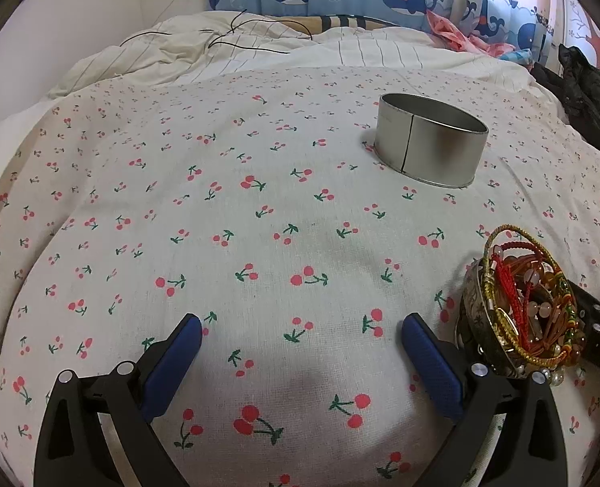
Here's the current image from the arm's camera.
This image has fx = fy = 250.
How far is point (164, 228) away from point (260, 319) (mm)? Approx. 97 mm.
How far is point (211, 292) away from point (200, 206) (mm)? Approx. 70 mm.
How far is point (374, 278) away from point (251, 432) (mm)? Approx. 90 mm.
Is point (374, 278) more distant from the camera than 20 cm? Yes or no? No.
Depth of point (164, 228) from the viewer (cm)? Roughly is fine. Approx. 15 cm.
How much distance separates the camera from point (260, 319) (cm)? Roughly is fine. Approx. 11 cm.
